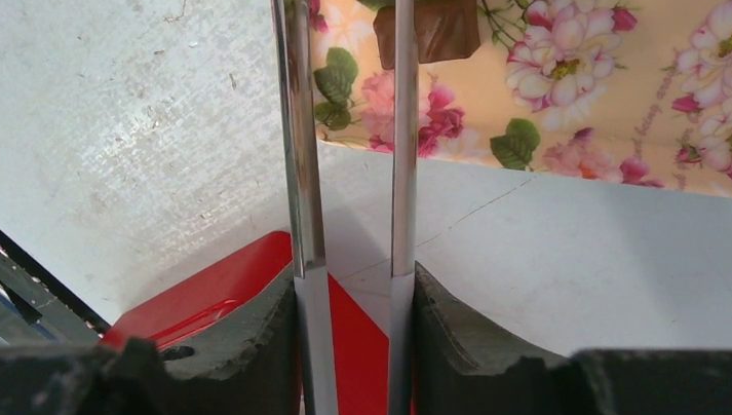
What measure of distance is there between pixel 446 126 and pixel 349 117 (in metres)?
0.041

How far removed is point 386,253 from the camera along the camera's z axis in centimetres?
24.0

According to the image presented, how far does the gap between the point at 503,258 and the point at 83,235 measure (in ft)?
0.886

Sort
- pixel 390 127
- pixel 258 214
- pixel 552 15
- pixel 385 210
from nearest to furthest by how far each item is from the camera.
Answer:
pixel 552 15
pixel 390 127
pixel 385 210
pixel 258 214

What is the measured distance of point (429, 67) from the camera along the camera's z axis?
176 mm

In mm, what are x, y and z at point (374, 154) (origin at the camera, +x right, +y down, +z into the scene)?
(4, -25, 207)

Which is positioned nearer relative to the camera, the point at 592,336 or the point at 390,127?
the point at 390,127

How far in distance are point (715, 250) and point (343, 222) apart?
0.170 metres

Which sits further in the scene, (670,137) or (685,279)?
(685,279)

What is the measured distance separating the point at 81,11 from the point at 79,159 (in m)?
0.090

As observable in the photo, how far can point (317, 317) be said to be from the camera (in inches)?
4.47

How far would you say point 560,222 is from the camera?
20.5cm

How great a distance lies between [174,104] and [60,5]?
6.5 centimetres

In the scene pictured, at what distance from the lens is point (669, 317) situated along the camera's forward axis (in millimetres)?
221

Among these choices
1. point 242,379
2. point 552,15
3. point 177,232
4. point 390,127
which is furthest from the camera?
point 177,232

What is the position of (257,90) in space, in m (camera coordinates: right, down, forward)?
(-0.050, -0.053, 0.203)

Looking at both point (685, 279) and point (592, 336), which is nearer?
point (685, 279)

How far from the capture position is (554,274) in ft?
0.728

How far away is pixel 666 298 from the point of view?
0.214 m

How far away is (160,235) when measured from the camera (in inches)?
10.82

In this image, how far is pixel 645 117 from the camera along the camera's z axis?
0.550 ft

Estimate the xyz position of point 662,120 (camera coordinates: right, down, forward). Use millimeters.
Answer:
(111, -32, 167)

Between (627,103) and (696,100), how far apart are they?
0.072ft
